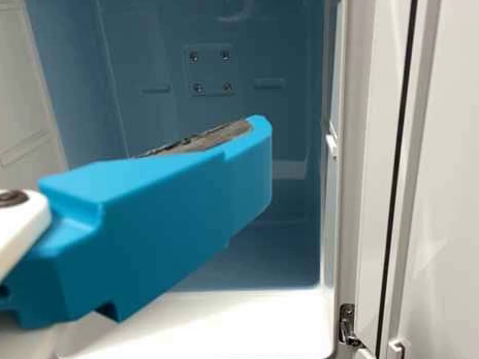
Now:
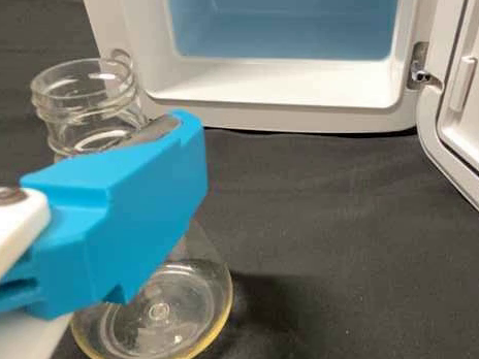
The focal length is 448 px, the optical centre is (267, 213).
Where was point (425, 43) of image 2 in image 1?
[351, 305]
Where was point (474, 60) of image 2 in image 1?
[401, 347]
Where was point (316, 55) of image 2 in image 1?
[244, 281]
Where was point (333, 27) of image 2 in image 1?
[260, 239]
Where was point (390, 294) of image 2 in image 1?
out of view
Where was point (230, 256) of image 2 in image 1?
out of view
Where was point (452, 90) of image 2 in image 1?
out of view
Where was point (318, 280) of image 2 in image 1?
out of view
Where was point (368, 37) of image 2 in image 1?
[294, 253]
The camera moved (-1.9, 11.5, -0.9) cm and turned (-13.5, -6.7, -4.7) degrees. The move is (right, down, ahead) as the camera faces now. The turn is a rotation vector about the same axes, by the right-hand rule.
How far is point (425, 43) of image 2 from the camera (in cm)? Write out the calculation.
Same point in image 1: (351, 305)
Lens distortion: small
Corrected for the turn = (351, 305) rotated by (13.5, 6.7, 4.7) degrees = (401, 208)
Parallax in y = 208 - 43 = 165 px
Pixels from centre = 208 - 213 = -5 px
Depth = (focal length × move down - pixels from centre × move ahead) / parallax = (448 × 11.5 - (-5) × (-0.9)) / 165 = (5152 - 4.5) / 165 = 5147.5 / 165 = 31.2 cm
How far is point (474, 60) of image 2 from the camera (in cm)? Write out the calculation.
Same point in image 1: (401, 347)
Lens distortion: small
Corrected for the turn = (401, 347) rotated by (13.5, 6.7, 4.7) degrees = (446, 253)
Parallax in y = 253 - 60 = 193 px
Pixels from centre = 253 - 213 = 40 px
Depth = (focal length × move down - pixels from centre × move ahead) / parallax = (448 × 11.5 - 40 × (-0.9)) / 193 = (5152 - (-36)) / 193 = 5188 / 193 = 26.9 cm
